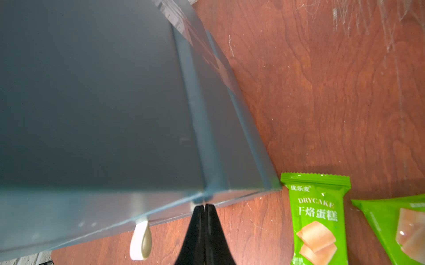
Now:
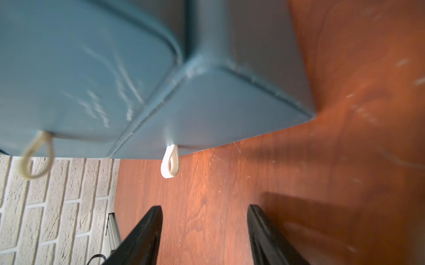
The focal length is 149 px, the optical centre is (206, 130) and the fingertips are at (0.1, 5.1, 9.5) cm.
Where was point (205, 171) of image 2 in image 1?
[179, 222]
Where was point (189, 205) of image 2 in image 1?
[164, 246]
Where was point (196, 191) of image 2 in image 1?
[171, 235]
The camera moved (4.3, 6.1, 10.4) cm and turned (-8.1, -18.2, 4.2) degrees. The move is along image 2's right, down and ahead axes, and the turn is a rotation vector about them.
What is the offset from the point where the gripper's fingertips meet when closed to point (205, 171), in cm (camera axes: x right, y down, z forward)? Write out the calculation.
Same point in image 1: (179, 222)
Lens distortion: small
With the camera's turn undone = (179, 222) rotated by (8.1, 18.2, -4.2) degrees = (233, 195)
Disparity in x = 233 - 205 = 28 px
Pixels from centre = 233 - 206 = 27 px
Depth = (focal length · move right - pixels from centre · move ahead) / disparity = (149 · 4.3 - 27 · 10.4) / 28 = (640.7 - 280.8) / 28 = 359.9 / 28 = 12.9 cm
Right of the camera ≈ -0.1 cm
Down from the camera ≈ 3.3 cm
From the fingertips = (right, down, depth) - fingertips = (-0.1, 3.3, 12.9) - (0.1, 5.1, 9.5) = (-0.2, -1.8, 3.4) cm
If I closed now, would that point be between the fingertips? no
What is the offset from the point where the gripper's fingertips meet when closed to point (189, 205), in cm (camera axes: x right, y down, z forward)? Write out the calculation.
Same point in image 1: (164, 246)
Lens distortion: small
With the camera's turn undone = (164, 246) rotated by (8.1, 18.2, -4.2) degrees = (221, 214)
Disparity in x = 221 - 189 = 32 px
Pixels from centre = 221 - 206 = 15 px
Depth = (focal length · move right - pixels from centre · move ahead) / disparity = (149 · 4.3 - 15 · 10.4) / 32 = (640.7 - 156) / 32 = 484.7 / 32 = 15.1 cm
Right of the camera ≈ -1.8 cm
Down from the camera ≈ 7.1 cm
From the fingertips = (right, down, depth) - fingertips = (-1.8, 7.1, 15.1) - (0.1, 5.1, 9.5) = (-1.9, 2.0, 5.6) cm
If I closed now, would that point be between the fingertips? no
